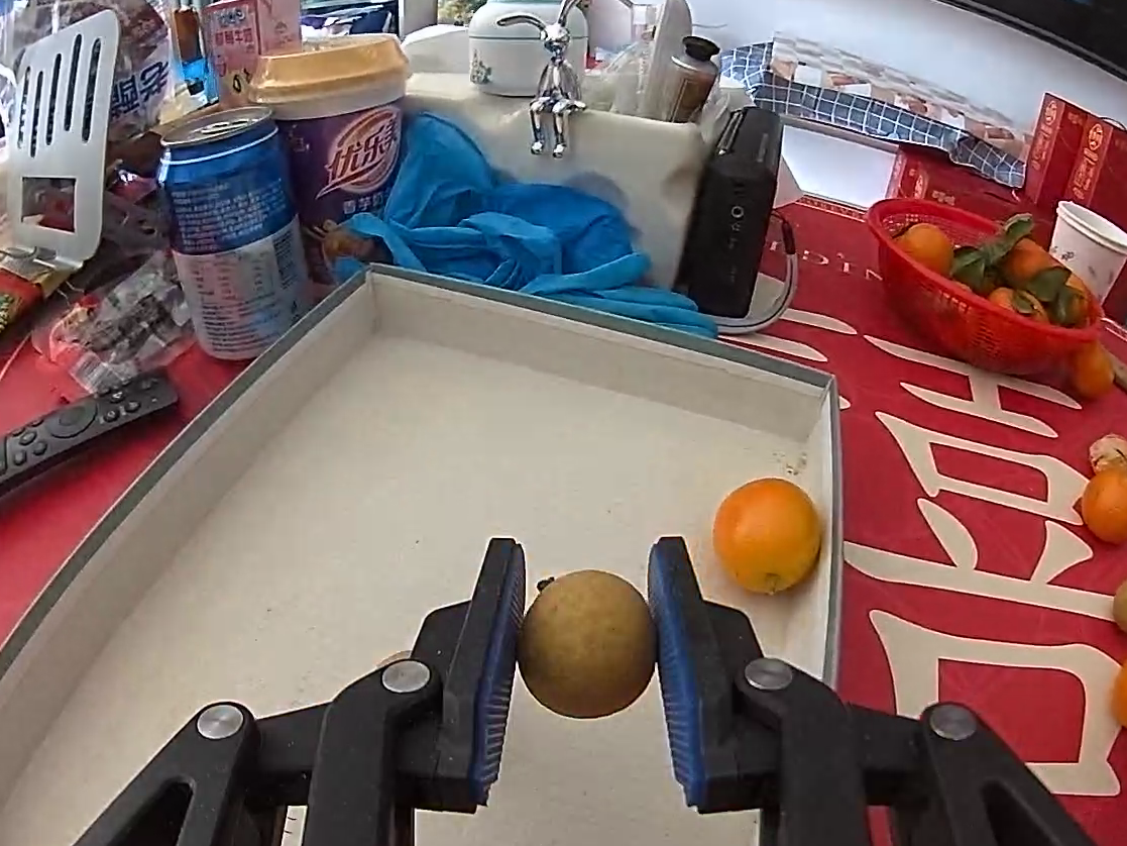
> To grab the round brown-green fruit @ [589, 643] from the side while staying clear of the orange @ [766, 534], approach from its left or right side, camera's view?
left
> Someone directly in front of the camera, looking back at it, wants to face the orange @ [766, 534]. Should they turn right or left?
left
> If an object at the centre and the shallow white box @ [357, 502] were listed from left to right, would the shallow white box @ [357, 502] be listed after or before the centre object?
before
